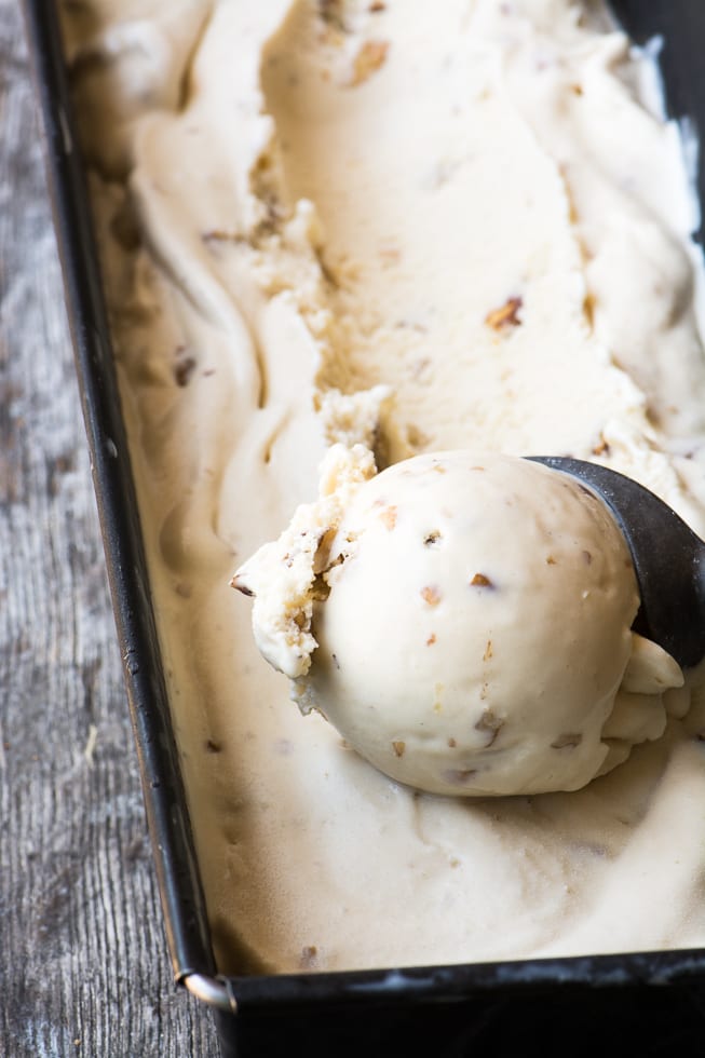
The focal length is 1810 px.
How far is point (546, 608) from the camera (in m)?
0.293
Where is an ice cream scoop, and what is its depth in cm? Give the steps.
Location: (465, 625)
Edges: (258, 554), (660, 696)
Apparent span = √((660 − 258)² + (696 − 554)²) = 426 px
Real span ≈ 7.0 cm
Distance = focal length × real span ÷ apparent span = 1810 × 7.0 ÷ 426 = 29.7 cm
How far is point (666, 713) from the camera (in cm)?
31.4
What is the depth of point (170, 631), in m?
0.331
